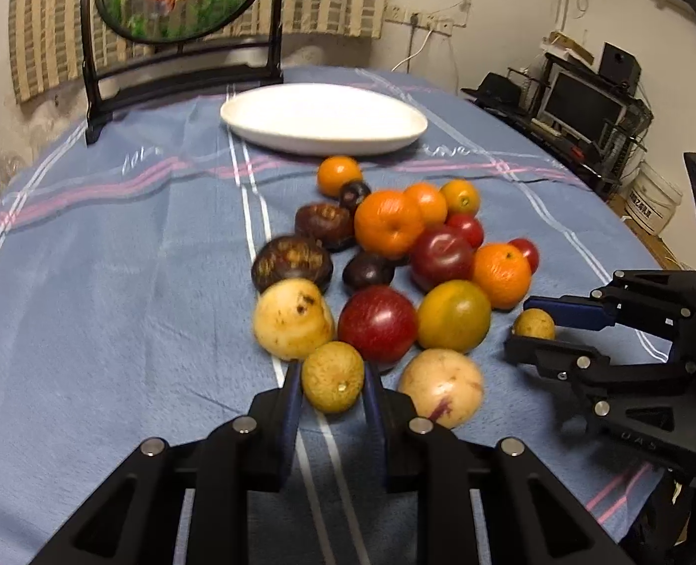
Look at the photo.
Prompt: Which sits in front relative to the camera, pixel [501, 416] or pixel [403, 280]?
Response: Pixel [501, 416].

Prompt: What's the camera's distance to pixel [89, 250]?
Response: About 172 mm.

Prompt: how far apart pixel [108, 286] and pixel [501, 416]
Response: About 247 mm.

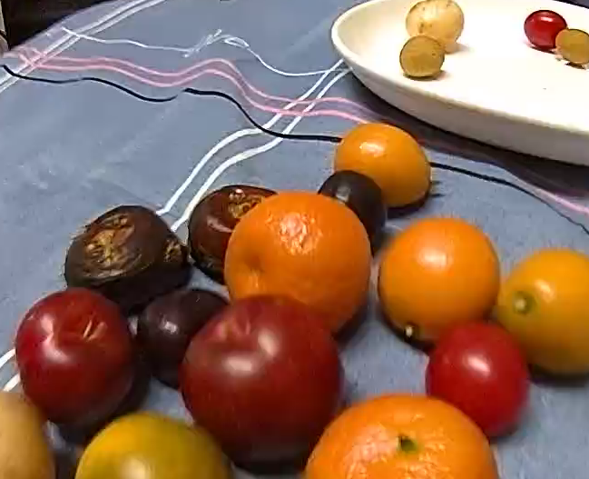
Prompt: Which sits in front relative to the camera, pixel [494, 76] or pixel [189, 304]?
Response: Pixel [189, 304].

Prompt: What's the camera's distance to pixel [524, 304]?
Response: About 139 mm.

Prompt: how far apart pixel [524, 304] and pixel [506, 168]
Response: About 116 mm.

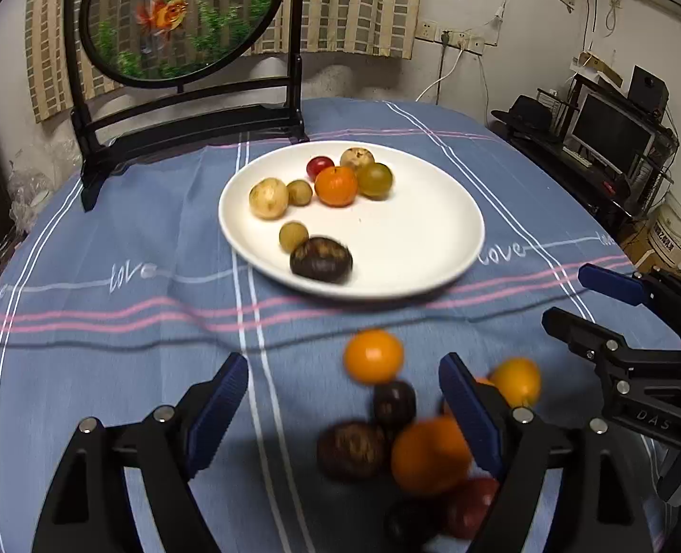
Prompt: Which sits in front relative to the camera, pixel [480, 275] or pixel [450, 46]?
Response: Pixel [480, 275].

Prompt: What's the camera's distance to pixel [234, 263]?
Response: About 235 mm.

Prompt: how far apart pixel [358, 489] and pixel [545, 157]
Response: About 1269 mm.

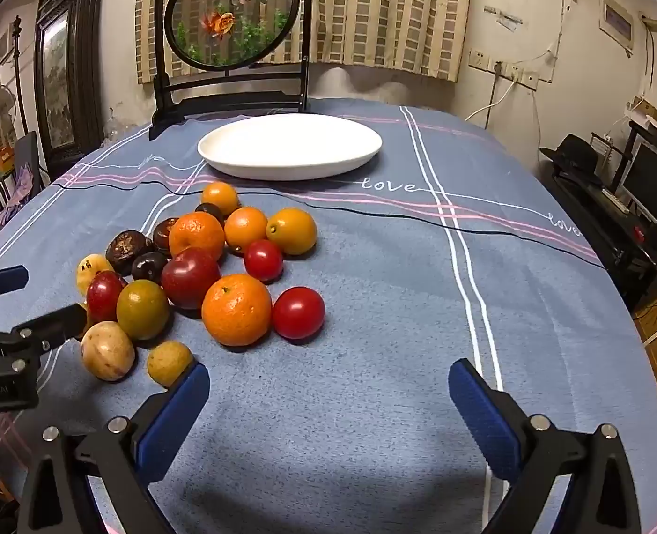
Prompt: Which sits in front relative to the camera, pixel [222, 375] or pixel [410, 236]?
Response: Pixel [222, 375].

Prompt: What's the camera's distance to pixel [530, 395]?
Response: About 138 mm.

Prompt: how far apart pixel [323, 153] and pixel [410, 236]
Response: About 206 mm.

